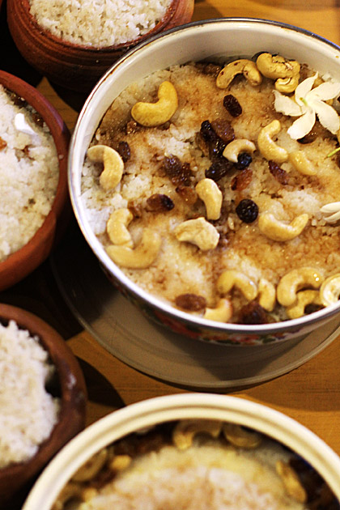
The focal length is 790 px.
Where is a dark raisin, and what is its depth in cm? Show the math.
Pixel: (252, 314)
Edge pixels: (239, 313), (266, 314)
Span in pixels = sqrt((266 - 239)^2 + (314 - 313)^2) = 27 px
Physical span ≈ 1.5 cm
Distance from the camera = focal length * physical span / span in pixels = 790 * 1.5 / 27 = 43.9 cm
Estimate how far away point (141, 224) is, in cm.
46.6
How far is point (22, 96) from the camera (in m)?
0.487
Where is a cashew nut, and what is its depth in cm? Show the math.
Pixel: (138, 252)
Edge pixels: (112, 260), (161, 241)
Span in pixels = sqrt((161 - 112)^2 + (260 - 241)^2) = 53 px
Physical span ≈ 2.9 cm
Distance from the camera = focal length * physical span / span in pixels = 790 * 2.9 / 53 = 43.2 cm
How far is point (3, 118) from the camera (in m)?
0.482
